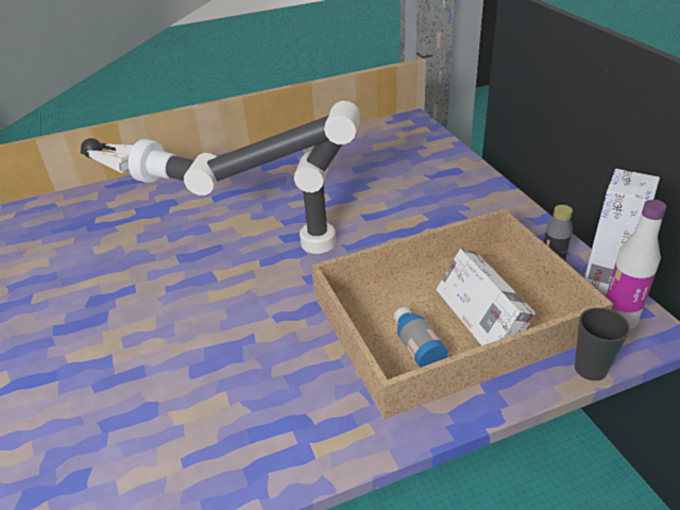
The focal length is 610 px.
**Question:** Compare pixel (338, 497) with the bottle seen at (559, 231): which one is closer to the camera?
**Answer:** pixel (338, 497)

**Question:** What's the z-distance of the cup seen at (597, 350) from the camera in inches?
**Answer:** 35.1

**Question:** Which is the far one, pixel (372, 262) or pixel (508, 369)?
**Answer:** pixel (372, 262)

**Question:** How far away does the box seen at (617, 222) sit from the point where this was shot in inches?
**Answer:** 38.7

